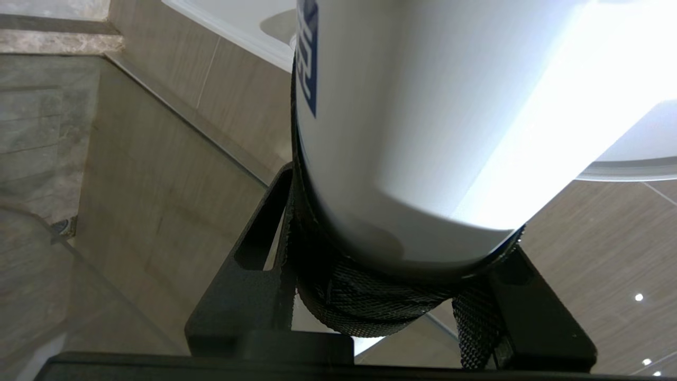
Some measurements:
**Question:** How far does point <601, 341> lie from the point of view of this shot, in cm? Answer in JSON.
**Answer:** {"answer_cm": 51.7}

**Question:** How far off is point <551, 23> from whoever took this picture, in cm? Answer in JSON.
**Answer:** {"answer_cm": 3.8}

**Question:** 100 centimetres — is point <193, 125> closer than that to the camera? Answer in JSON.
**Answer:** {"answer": true}

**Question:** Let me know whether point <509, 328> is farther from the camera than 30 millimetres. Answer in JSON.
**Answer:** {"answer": true}

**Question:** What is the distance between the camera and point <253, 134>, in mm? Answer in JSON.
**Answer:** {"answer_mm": 672}

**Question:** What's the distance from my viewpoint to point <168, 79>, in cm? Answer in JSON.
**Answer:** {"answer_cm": 70.1}

